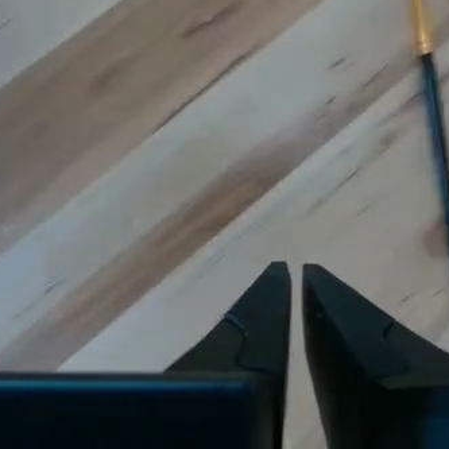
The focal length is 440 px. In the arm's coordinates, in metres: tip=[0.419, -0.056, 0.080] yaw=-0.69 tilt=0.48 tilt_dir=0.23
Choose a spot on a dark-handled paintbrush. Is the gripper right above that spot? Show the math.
Dark-handled paintbrush: at (421, 19)
Spot straight below the gripper: (232, 264)
Offset right in the picture ≈ 0.075 m
Offset up in the picture ≈ 0.097 m
Picture right, in the arm's axes = (cos(yaw), sin(yaw)) = (cos(-0.69), sin(-0.69)) = (0.771, -0.637)
Picture up, in the arm's axes = (-sin(yaw), cos(yaw)) = (0.637, 0.771)
Move = offset right * picture right + offset up * picture up = 0.075 * (0.771, -0.637) + 0.097 * (0.637, 0.771) = (0.120, 0.027) m
Target = tip + move = (0.419, -0.056) + (0.120, 0.027) = (0.539, -0.029) m
Length of the move = sqrt(0.120^2 + 0.027^2) = 0.123 m
Lined up (within 0.02 m)? 0.123 >= 0.02, so no
